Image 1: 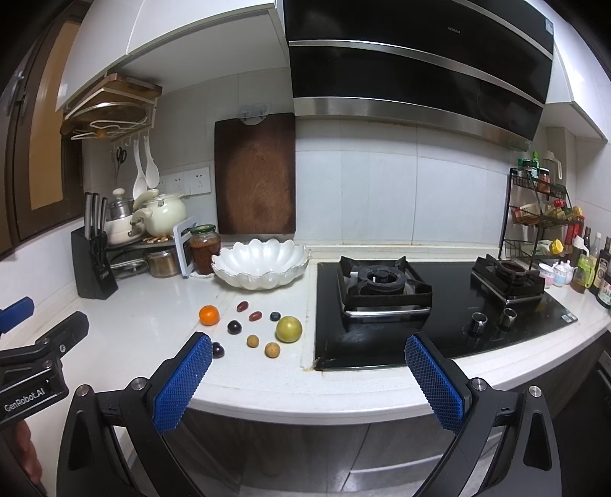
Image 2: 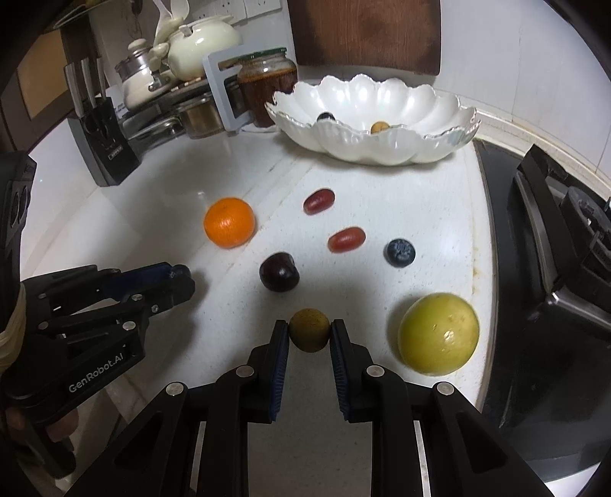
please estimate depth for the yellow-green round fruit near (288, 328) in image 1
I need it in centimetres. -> 40.4cm
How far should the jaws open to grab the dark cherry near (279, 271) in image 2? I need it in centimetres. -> 2.6cm
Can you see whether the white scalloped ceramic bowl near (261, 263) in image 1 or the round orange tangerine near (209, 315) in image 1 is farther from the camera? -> the white scalloped ceramic bowl
